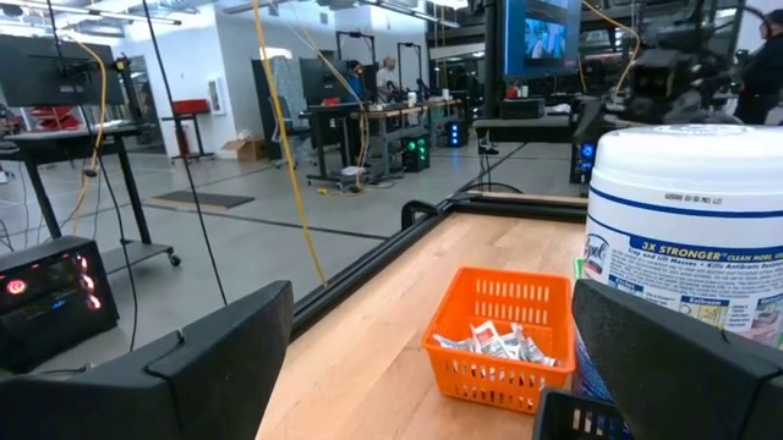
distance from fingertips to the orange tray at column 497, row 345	27.4 cm
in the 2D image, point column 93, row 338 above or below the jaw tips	below
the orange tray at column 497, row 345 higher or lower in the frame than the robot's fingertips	lower
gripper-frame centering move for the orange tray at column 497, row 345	8.1 cm to the right, 16.8 cm down
